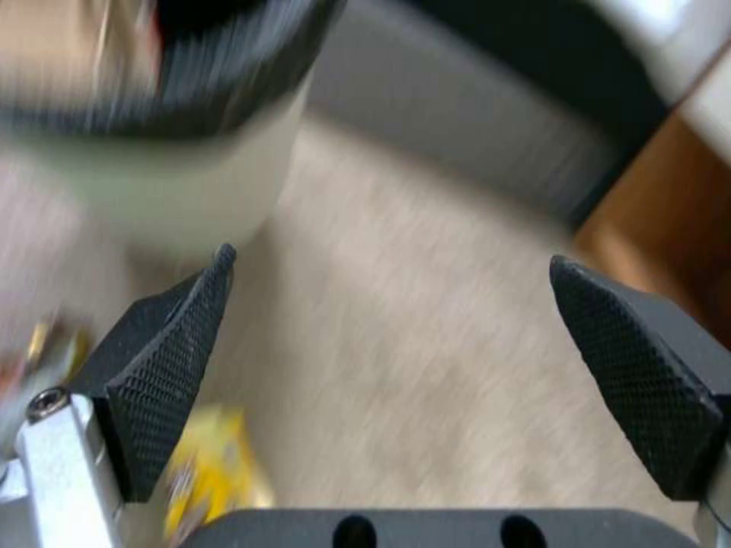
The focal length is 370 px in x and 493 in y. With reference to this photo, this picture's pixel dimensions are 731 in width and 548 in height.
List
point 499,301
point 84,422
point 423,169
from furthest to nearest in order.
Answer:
point 423,169
point 499,301
point 84,422

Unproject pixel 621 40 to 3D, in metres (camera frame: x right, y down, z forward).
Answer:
(0.420, -0.292, 0.590)

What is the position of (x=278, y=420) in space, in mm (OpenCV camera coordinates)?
(-80, 99, 344)

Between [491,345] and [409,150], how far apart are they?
0.35 m

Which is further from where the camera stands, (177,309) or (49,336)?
(49,336)

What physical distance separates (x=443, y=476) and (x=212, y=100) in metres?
0.33

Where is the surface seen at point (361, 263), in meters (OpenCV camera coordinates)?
(-0.004, -0.015, 0.505)

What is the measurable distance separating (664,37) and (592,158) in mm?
200

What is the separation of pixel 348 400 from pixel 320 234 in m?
0.19

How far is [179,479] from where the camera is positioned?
0.915 feet

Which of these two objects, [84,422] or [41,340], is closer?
[84,422]

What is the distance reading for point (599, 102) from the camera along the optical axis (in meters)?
0.66

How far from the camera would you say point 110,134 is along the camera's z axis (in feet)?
0.45

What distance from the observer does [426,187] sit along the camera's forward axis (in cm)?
67.6

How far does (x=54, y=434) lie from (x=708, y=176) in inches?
36.41

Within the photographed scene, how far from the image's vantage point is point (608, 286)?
9.4 centimetres

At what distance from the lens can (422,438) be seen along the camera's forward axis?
0.39 metres

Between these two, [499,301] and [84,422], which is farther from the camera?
[499,301]

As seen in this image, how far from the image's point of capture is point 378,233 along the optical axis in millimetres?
554

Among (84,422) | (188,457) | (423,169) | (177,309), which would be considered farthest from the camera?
(423,169)

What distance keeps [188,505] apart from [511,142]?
0.69m

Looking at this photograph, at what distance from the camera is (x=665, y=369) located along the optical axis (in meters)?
0.08

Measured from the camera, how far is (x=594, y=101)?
0.66 meters
